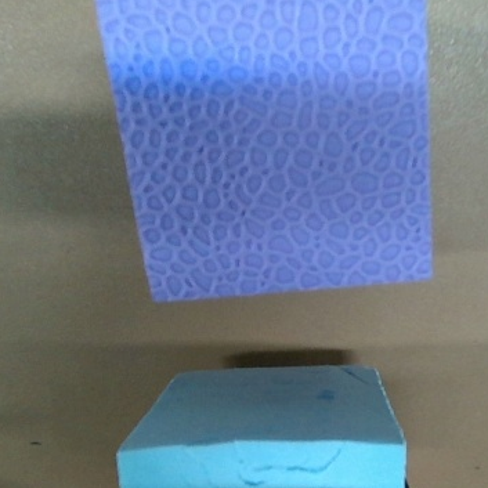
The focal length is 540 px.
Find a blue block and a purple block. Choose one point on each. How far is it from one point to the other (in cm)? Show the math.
Blue block: pixel (261, 474), depth: about 11.1 cm
Purple block: pixel (271, 91), depth: about 9.7 cm
Offset across the image: about 7.5 cm
Depth offset = 11.1 - 9.7 = 1.4 cm
Distance = sqrt(offset across the image^2 + depth offset^2) = sqrt(7.5^2 + 1.4^2) = 7.6 cm
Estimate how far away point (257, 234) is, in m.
0.105
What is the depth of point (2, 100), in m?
0.152
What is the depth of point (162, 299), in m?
0.111
